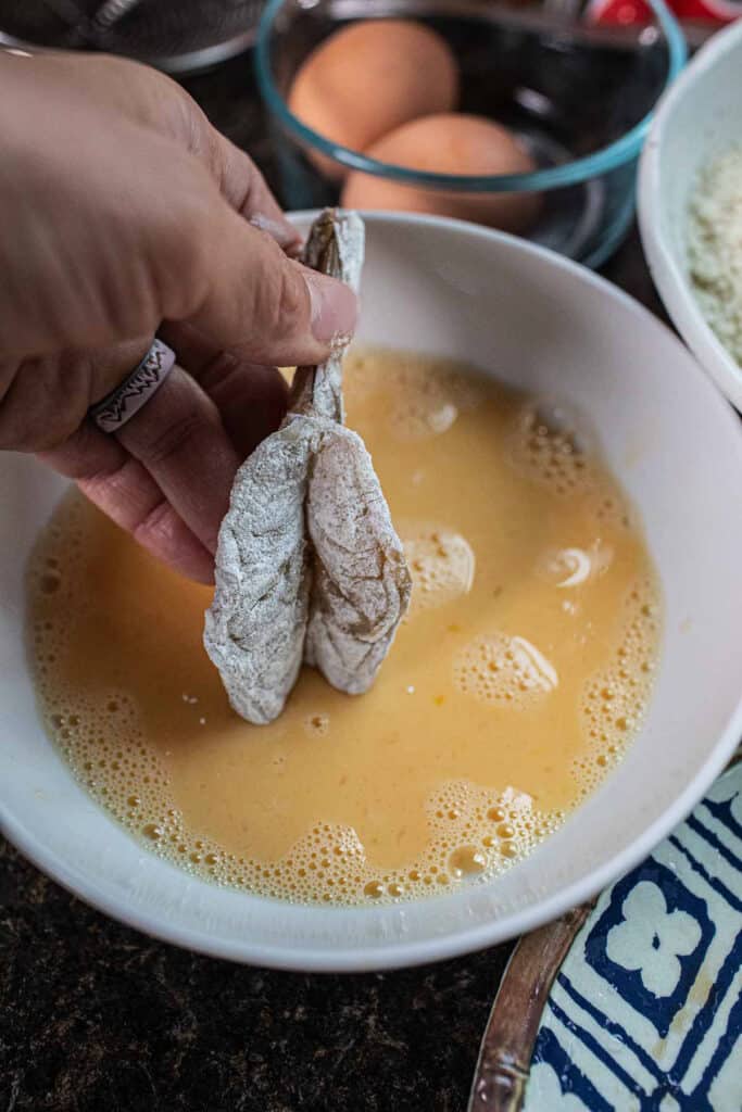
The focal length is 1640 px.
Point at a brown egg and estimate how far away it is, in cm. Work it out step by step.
Location: (448, 158)
Opposite edges: (350, 174), (535, 169)
Size in the image = √((535 - 350)² + (174 - 169)²) = 185 px
True size ≈ 4.6 cm
Distance from the camera = focal length × true size / size in the image = 1640 × 4.6 / 185 = 40.8 cm
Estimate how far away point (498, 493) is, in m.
0.381
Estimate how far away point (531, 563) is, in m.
0.368
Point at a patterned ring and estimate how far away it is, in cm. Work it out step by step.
Location: (135, 389)
Opposite edges: (99, 428), (171, 350)
Size in the image = √((171 - 99)² + (428 - 350)²) = 106 px
True size ≈ 2.3 cm
Distance from the camera = focal length × true size / size in the image = 1640 × 2.3 / 106 = 35.6 cm
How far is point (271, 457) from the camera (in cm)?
30.9
